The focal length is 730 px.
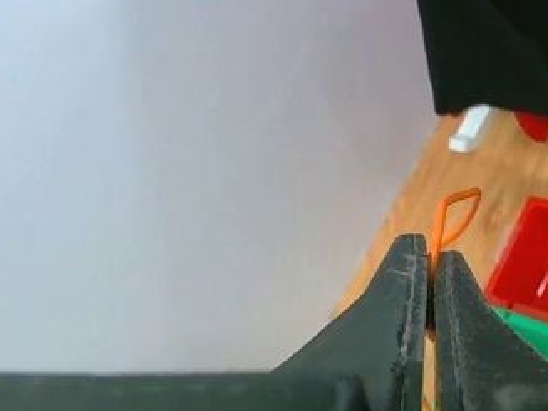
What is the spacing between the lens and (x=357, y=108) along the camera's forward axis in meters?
0.859

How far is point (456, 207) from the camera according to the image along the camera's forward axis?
855 mm

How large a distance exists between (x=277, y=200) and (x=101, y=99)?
0.736ft

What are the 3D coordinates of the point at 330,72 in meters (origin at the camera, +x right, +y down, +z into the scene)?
(0.066, -0.151, 0.824)

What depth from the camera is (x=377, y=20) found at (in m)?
0.849

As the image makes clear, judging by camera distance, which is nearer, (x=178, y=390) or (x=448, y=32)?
(x=178, y=390)

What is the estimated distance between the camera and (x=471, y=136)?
0.876 m

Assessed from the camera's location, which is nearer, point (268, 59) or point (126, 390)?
point (126, 390)

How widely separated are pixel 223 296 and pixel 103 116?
23.2 cm

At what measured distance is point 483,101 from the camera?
63.3 cm

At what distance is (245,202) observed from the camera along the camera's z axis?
794mm

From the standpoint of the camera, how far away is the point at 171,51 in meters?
0.706

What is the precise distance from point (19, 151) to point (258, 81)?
9.44 inches

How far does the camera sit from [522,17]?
0.600 meters

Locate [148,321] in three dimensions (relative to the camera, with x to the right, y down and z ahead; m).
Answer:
(-0.117, 0.112, 0.757)

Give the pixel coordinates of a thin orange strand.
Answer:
(454, 210)

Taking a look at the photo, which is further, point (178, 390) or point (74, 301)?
point (74, 301)

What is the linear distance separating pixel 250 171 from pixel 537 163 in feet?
1.079
